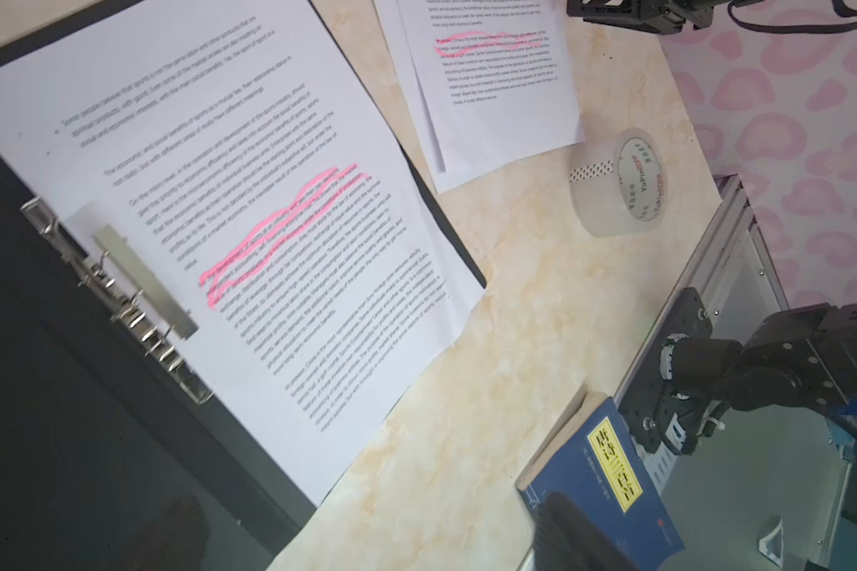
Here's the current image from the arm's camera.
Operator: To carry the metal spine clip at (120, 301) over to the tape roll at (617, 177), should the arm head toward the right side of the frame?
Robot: yes
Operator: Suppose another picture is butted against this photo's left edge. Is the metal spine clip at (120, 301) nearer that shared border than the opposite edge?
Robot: yes
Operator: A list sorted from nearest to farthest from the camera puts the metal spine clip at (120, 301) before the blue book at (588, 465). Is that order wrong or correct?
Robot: correct
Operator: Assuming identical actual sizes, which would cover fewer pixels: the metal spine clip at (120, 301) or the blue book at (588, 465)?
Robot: the blue book
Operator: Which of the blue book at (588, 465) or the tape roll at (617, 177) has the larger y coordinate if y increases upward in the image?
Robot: the tape roll
